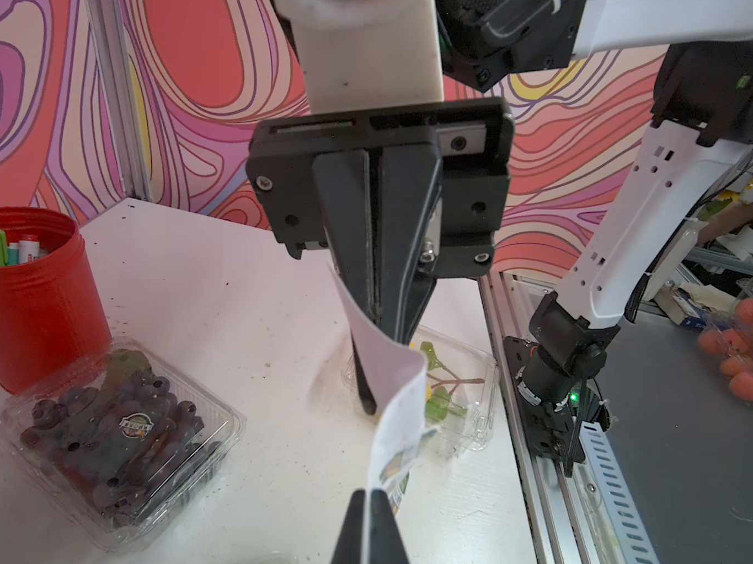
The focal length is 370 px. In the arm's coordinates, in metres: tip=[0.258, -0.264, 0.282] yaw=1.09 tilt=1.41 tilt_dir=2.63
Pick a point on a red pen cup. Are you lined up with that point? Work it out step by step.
Red pen cup: at (31, 311)
Going straight down, the gripper lands at: (367, 512)
Offset right in the image ~ -0.282 m
Offset up in the image ~ 0.223 m
Image right, in the arm's axes = (cos(yaw), sin(yaw)) = (cos(1.09), sin(1.09)) = (0.462, 0.887)
Image up, in the arm's axes = (-sin(yaw), cos(yaw)) = (-0.887, 0.462)
Move = offset right * image right + offset up * image up = -0.282 * (0.462, 0.887) + 0.223 * (-0.887, 0.462) = (-0.328, -0.147) m
Target = tip + move = (0.258, -0.264) + (-0.328, -0.147) = (-0.070, -0.411) m
Length of the move = sqrt((-0.328)**2 + (-0.147)**2) = 0.359 m
Lined up (within 0.02 m)? 0.359 >= 0.02, so no
